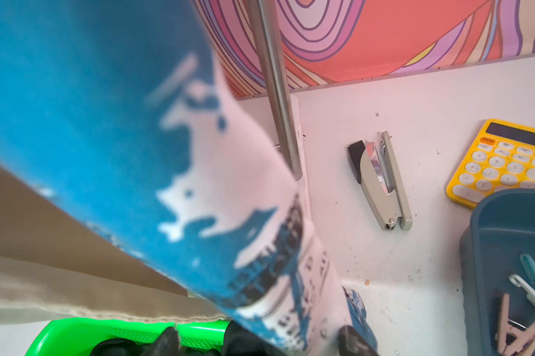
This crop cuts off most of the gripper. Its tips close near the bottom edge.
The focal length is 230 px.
Along the tool axis, the pale pink plastic clothespin at column 523, row 336 sits beyond the tool tip by 94 mm.
Measured against the claw, the pale pink plastic clothespin at column 523, row 336 lies right.
